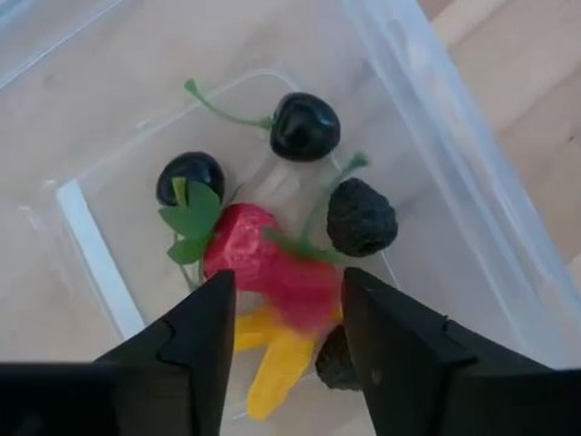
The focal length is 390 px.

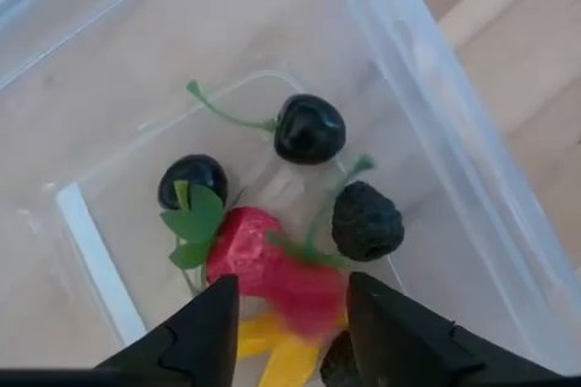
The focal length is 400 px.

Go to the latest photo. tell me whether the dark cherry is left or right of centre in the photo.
left
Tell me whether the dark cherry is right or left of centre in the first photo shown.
left
